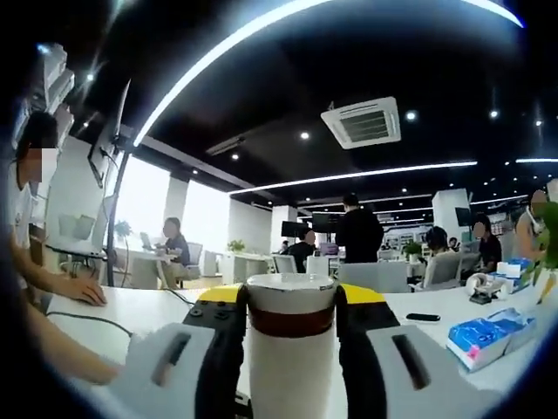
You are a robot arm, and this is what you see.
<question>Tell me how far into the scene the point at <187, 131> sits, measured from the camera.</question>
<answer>2963 millimetres</answer>
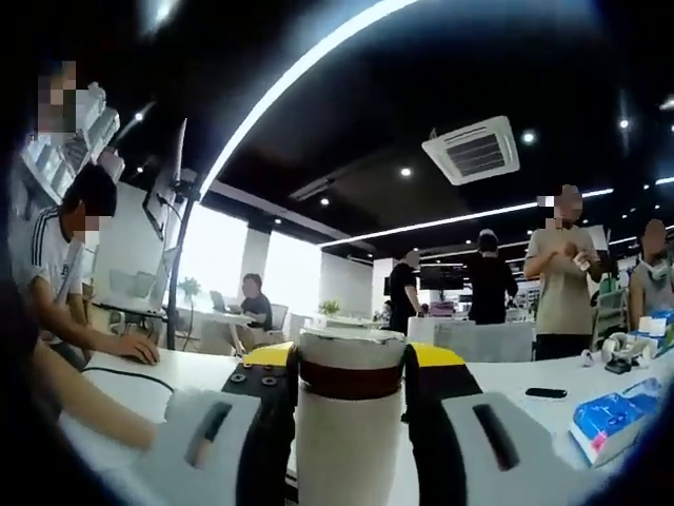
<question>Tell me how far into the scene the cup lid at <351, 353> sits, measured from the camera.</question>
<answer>87 millimetres</answer>
